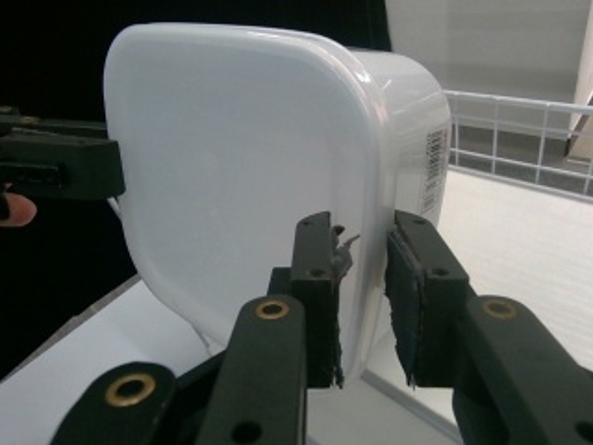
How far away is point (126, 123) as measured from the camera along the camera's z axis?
172mm

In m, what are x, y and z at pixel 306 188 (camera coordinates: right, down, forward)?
(0.003, -0.010, 0.121)

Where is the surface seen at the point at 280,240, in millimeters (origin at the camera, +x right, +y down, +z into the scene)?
(-5, 6, 144)

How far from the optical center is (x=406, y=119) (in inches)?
4.07

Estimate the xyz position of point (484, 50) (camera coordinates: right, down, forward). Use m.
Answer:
(0.733, -0.668, 1.510)

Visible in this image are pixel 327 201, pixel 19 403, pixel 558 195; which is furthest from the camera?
pixel 19 403

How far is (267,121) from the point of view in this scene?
0.12 metres

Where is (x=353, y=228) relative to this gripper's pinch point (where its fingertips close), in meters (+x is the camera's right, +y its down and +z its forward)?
(-0.002, -0.005, -0.009)

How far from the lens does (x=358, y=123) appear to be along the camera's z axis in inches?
3.66

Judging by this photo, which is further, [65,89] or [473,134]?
[473,134]

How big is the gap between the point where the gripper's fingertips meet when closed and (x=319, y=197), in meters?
0.02

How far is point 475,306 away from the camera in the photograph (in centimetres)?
6.5

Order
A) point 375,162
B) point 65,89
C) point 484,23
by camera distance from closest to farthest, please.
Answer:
point 375,162 → point 65,89 → point 484,23

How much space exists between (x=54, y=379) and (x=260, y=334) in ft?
1.73

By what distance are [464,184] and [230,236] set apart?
6.25 inches

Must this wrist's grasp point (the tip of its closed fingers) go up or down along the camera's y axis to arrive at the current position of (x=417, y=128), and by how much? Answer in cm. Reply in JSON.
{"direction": "up", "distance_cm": 3.2}

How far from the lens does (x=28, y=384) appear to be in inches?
19.15

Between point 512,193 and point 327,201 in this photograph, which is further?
point 512,193

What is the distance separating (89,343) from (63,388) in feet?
0.19

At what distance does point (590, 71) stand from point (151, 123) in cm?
188.2

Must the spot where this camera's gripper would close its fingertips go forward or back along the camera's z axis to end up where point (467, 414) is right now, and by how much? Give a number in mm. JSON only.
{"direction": "back", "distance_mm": 47}

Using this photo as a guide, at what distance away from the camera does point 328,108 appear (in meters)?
0.10

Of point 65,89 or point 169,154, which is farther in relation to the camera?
point 65,89

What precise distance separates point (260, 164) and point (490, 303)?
8.8 centimetres

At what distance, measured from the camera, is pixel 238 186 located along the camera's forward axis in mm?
149

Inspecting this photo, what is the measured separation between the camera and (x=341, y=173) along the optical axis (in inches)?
4.01

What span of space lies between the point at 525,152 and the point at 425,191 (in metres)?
1.71
